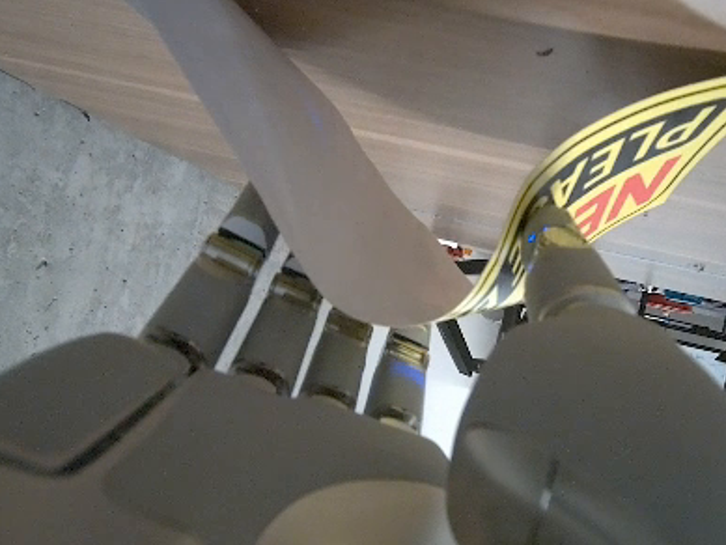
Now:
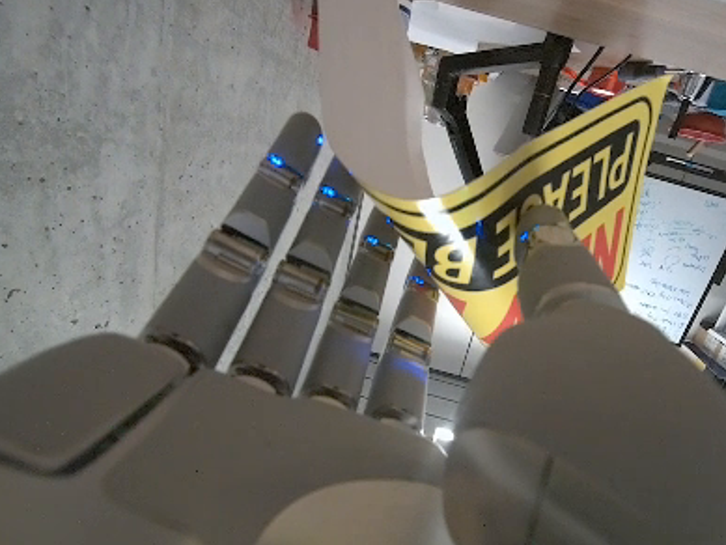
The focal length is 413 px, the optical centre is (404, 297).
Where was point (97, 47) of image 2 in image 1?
[128, 308]
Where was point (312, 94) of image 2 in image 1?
hidden
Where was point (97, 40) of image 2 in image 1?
[129, 303]
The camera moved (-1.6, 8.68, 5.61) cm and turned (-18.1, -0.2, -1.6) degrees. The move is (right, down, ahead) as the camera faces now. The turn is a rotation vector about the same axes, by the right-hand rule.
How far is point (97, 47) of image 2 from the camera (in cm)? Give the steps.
Same point in image 1: (128, 308)
Lens distortion: small, but non-square pixels can throw off triangulation
Estimated depth ≈ 43.9 cm
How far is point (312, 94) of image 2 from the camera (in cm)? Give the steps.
Same point in image 1: hidden, so can't triangulate
Estimated depth ≈ 116.7 cm
